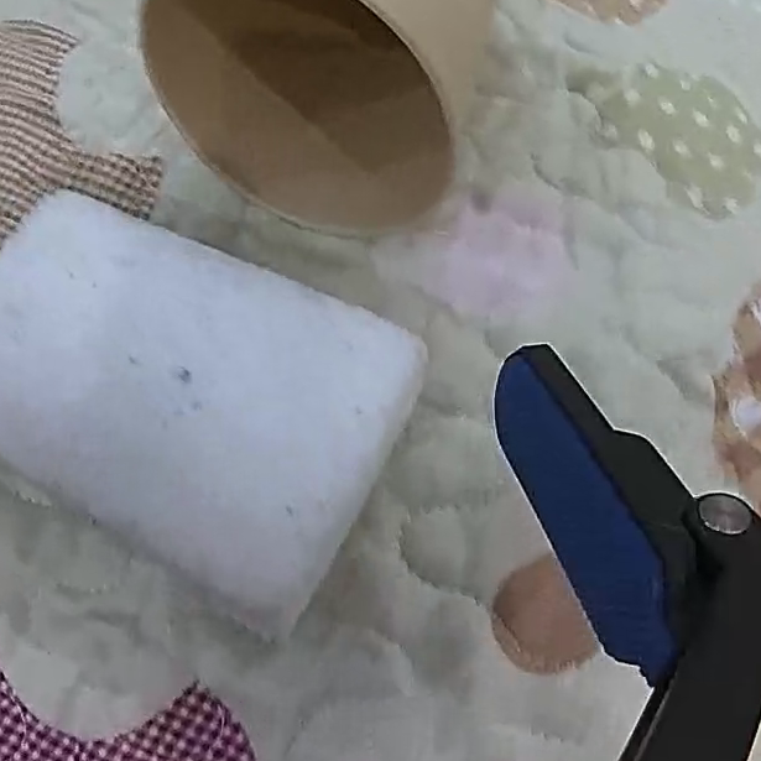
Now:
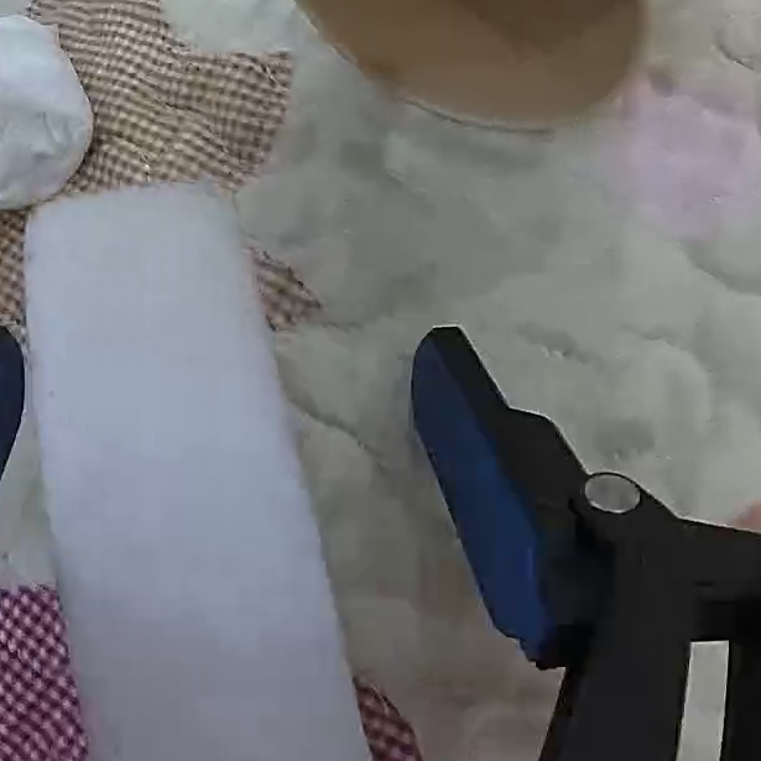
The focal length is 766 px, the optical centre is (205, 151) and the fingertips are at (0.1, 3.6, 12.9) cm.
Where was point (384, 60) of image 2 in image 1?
[239, 170]
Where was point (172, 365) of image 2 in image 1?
[40, 416]
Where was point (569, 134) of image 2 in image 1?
[393, 240]
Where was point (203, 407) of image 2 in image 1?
[64, 451]
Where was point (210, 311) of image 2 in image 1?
[78, 374]
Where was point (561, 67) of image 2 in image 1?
[393, 184]
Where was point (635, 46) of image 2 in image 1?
[450, 173]
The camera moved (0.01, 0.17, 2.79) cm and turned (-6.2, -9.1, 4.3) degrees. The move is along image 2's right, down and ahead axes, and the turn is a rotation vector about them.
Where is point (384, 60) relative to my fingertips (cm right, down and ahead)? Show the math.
Same point in image 1: (239, 170)
Lens distortion: too large to triangulate
Depth by eye ≈ 15.5 cm
Right of the camera = (x - centre x) * depth / focal length = (384 - 205) * 15.5 / 766 = 3.6 cm
Down from the camera = (y - centre y) * depth / focal length = (60 - 151) * 15.5 / 766 = -1.8 cm
From the fingertips = (right, down, depth) - fingertips = (3.6, -1.8, 15.5) - (0.1, 3.6, 12.9) = (3.5, -5.4, 2.6) cm
Is that point where the fingertips would close? no
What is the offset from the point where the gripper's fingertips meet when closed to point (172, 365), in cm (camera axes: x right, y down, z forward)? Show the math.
Same point in image 1: (40, 416)
Lens distortion: too large to triangulate
Depth by eye ≈ 11.6 cm
Right of the camera = (x - centre x) * depth / focal length = (172 - 205) * 11.6 / 766 = -0.5 cm
Down from the camera = (y - centre y) * depth / focal length = (365 - 151) * 11.6 / 766 = 3.2 cm
From the fingertips = (right, down, depth) - fingertips = (-0.5, 3.2, 11.6) - (0.1, 3.6, 12.9) = (-0.6, -0.4, -1.3) cm
Is that point where the fingertips would close? yes
